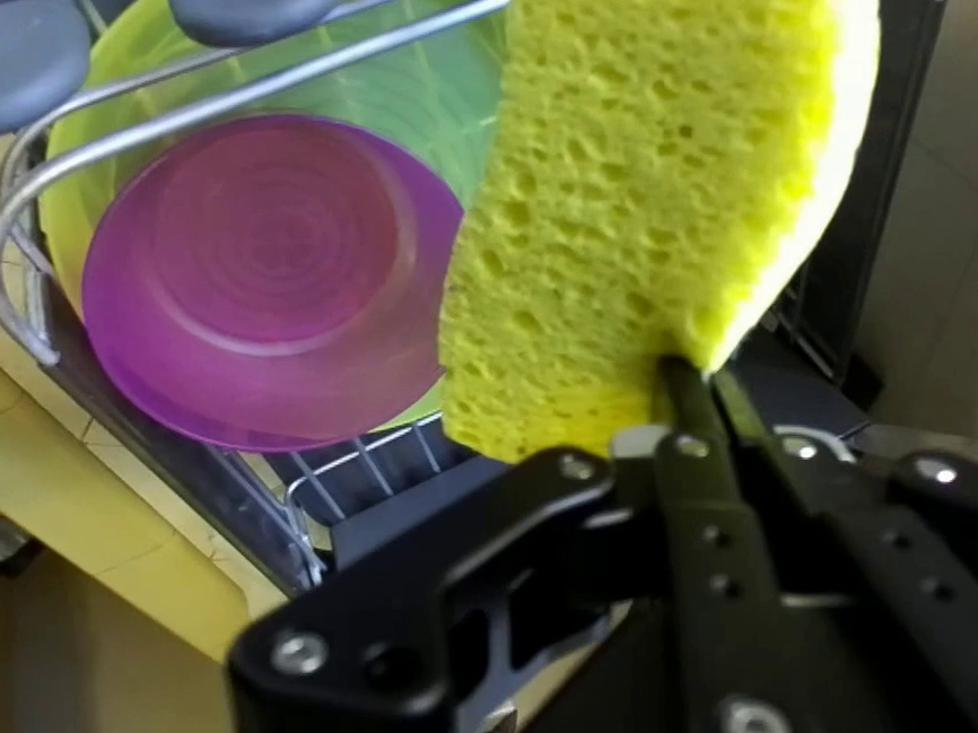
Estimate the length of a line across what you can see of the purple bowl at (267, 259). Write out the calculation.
Actual size: about 11.4 cm
Edges: (245, 450), (289, 115)
Apparent size = sqrt((289 - 245)^2 + (450 - 115)^2) = 338 px
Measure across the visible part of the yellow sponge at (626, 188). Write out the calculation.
Actual size: about 6.4 cm
Edges: (487, 167), (829, 219)
Apparent size = sqrt((829 - 487)^2 + (219 - 167)^2) = 346 px
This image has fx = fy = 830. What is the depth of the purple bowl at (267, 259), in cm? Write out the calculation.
Distance from the camera = focal length * actual size / apparent size = 830 * 11.4 / 338 = 28.0 cm
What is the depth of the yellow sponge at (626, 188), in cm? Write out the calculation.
Distance from the camera = focal length * actual size / apparent size = 830 * 6.4 / 346 = 15.4 cm
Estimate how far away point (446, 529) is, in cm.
10.6
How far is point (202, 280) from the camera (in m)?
0.293
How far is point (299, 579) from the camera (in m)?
0.416
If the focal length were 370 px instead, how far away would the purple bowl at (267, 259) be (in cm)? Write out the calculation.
Distance from the camera = focal length * actual size / apparent size = 370 * 11.4 / 338 = 12.5 cm
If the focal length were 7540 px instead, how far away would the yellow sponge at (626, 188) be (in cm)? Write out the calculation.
Distance from the camera = focal length * actual size / apparent size = 7540 * 6.4 / 346 = 139.5 cm
